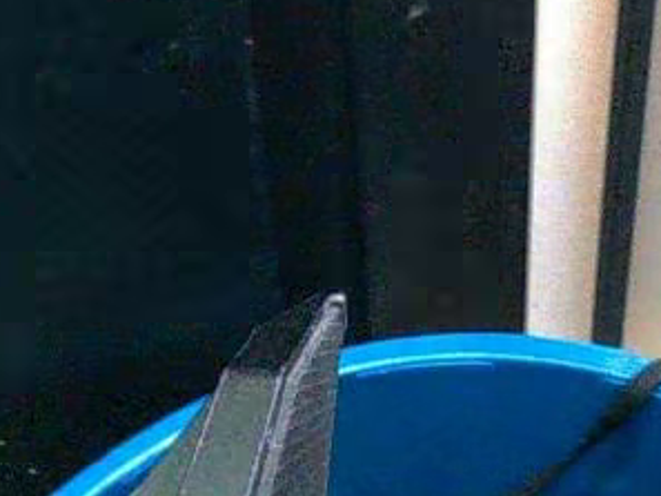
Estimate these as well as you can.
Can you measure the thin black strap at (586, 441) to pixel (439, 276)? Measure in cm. They're about 13.5 centimetres apart.
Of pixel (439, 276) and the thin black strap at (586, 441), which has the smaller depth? The thin black strap at (586, 441) sits closer.
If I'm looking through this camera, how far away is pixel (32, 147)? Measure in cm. The depth is 34.4 centimetres.
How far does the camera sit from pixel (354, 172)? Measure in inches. Approximately 15.7 inches.
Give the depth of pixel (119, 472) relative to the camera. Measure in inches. Maybe 12.6 inches.
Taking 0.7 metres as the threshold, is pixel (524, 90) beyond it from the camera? no
